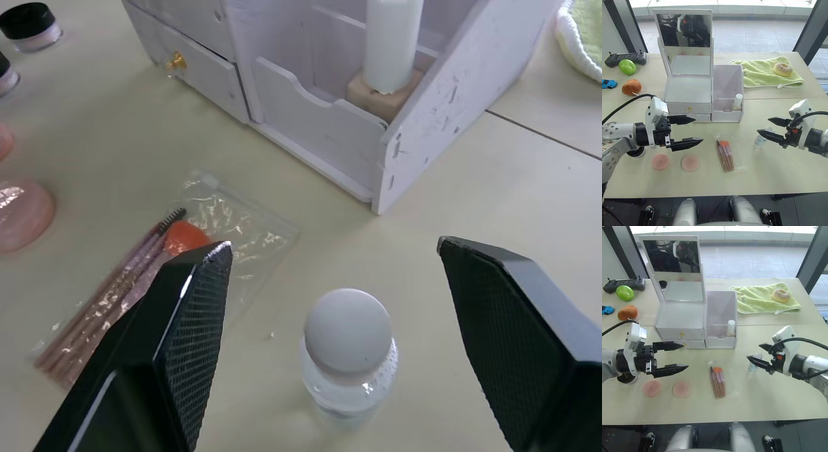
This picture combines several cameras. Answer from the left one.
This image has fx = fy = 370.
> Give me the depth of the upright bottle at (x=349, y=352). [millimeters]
94
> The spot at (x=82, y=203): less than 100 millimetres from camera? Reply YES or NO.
NO.
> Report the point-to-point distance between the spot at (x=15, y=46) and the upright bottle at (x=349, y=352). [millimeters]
487
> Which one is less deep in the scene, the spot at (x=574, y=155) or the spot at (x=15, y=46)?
spot at (x=574, y=155)
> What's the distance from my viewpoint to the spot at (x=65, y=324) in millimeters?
210
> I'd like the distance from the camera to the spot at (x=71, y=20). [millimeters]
428
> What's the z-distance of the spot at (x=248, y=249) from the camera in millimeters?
230
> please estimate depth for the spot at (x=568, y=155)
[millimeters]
246
